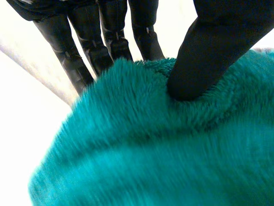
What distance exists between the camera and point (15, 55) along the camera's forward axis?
46.0 cm

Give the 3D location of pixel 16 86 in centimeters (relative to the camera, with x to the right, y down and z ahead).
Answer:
(-31.5, -4.7, 43.3)

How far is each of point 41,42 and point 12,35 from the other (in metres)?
0.079

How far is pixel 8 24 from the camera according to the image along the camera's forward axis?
449mm

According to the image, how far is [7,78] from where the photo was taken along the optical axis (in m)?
0.432

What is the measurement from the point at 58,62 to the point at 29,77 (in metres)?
0.089

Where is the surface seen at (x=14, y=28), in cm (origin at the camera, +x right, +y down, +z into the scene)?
(-33.1, -20.6, 45.0)

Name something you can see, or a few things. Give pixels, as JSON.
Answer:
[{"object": "green fleece", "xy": [150, 150]}]

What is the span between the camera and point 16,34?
0.453m

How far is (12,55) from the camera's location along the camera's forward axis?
45.9 cm

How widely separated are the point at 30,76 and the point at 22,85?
3.8cm

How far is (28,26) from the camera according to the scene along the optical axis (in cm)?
45.1

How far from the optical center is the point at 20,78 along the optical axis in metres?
0.448

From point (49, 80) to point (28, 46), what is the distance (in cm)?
10.3

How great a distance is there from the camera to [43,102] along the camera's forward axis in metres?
0.437
